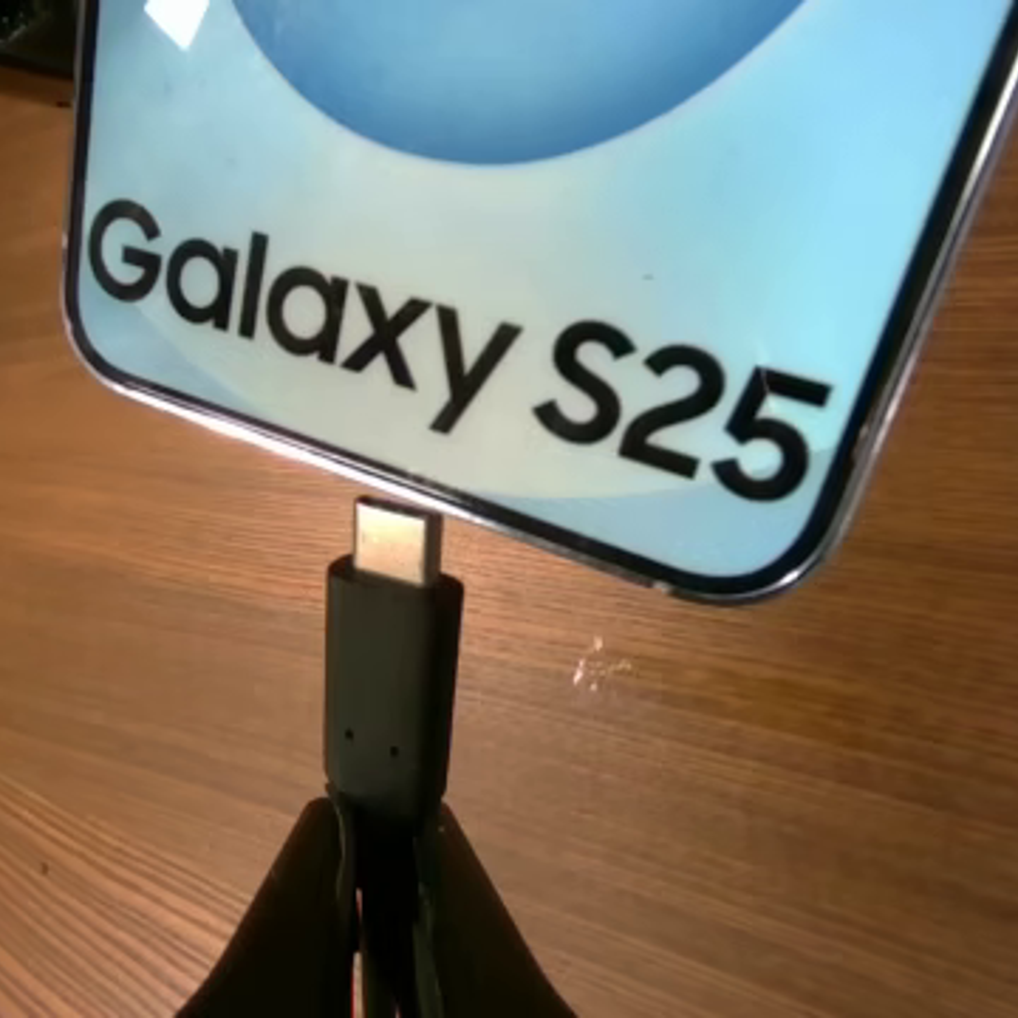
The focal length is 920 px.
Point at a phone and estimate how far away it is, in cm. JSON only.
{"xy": [513, 250], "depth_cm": 6.6}
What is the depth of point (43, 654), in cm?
48.9
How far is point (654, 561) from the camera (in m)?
0.066
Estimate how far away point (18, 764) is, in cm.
48.4
